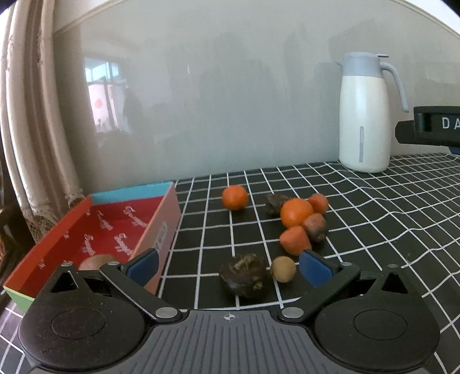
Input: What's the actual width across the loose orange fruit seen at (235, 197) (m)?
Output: Looks like 0.041 m.
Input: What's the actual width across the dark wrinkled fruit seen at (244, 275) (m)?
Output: Looks like 0.041 m.
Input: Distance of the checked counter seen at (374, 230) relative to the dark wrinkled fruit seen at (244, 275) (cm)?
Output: 18.7 cm or so.
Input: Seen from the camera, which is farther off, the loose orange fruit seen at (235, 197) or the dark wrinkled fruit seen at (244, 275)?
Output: Probably the loose orange fruit.
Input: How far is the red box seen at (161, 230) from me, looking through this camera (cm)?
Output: The depth is 23.9 cm.
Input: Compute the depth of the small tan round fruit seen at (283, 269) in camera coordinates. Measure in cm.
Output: Roughly 18.7 cm from the viewpoint.
